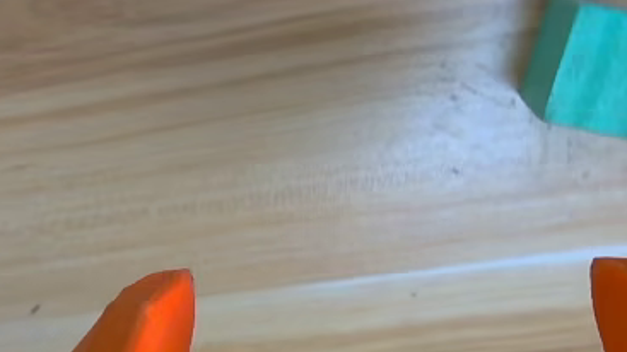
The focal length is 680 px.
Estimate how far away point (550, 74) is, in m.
0.231
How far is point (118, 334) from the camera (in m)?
0.109
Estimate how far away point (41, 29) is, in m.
0.261
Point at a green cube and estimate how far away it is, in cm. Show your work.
Position in the image: (605, 65)
Edges: (585, 130), (616, 8)
Size in the image = √((616 - 585)² + (130 - 8)²) = 126 px
Actual size ≈ 4.0 cm
Depth = focal length · actual size / size in the image = 680 · 4.0 / 126 = 21.6 cm
